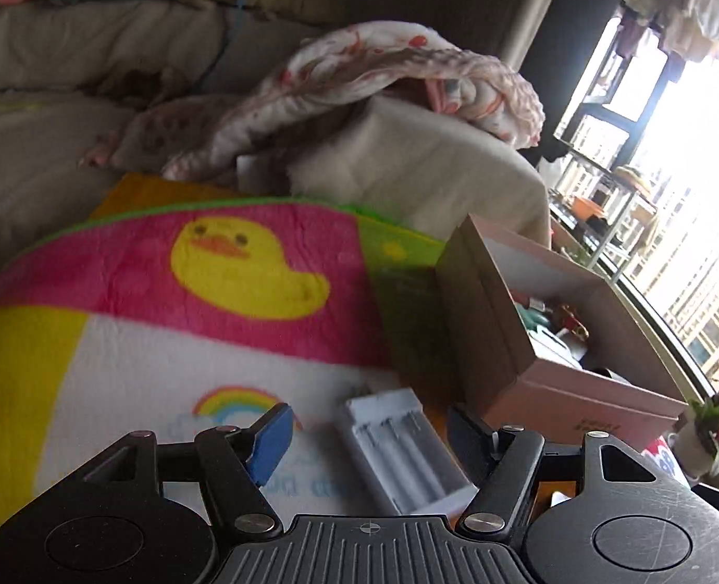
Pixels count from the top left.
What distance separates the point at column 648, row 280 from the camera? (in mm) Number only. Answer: 1968
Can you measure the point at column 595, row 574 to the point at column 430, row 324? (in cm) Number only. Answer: 26.7
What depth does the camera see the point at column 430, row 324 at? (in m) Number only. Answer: 0.306
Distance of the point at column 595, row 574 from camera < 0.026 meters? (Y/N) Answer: N
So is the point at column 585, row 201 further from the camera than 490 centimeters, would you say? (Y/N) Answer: N
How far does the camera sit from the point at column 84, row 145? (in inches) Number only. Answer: 19.4
